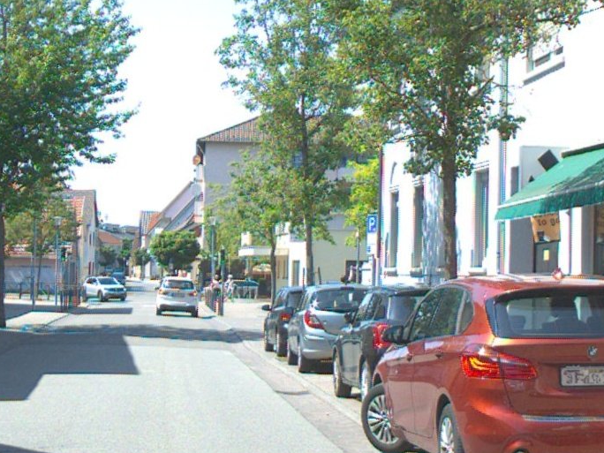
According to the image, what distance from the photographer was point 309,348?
960 inches

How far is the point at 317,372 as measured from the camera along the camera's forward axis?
2391 centimetres

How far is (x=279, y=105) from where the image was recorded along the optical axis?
27900 mm

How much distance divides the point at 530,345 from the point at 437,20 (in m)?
5.47

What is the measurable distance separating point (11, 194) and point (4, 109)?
284cm

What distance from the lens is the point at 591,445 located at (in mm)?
10154

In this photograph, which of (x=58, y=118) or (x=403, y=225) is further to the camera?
(x=58, y=118)

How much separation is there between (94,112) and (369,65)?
31.8 m

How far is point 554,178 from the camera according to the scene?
61.9 feet

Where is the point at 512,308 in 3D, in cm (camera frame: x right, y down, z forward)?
(155, 58, 1069)

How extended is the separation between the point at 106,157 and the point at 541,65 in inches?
941

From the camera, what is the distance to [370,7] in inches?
608

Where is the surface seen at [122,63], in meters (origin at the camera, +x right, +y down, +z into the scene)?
(-5.16, -4.47, 40.84)

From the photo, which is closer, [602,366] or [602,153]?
[602,366]

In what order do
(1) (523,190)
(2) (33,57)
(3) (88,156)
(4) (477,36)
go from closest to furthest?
(4) (477,36), (1) (523,190), (2) (33,57), (3) (88,156)

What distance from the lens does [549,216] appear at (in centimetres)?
2066

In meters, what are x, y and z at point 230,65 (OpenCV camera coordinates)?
(-1.45, -3.11, 29.02)

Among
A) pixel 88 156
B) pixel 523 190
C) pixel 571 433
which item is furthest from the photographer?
pixel 88 156

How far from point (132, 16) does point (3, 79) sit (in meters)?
4.22

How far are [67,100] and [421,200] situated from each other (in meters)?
13.1

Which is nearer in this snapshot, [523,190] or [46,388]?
[46,388]

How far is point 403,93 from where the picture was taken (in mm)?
15383

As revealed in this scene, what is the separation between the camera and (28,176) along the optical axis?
4361 centimetres
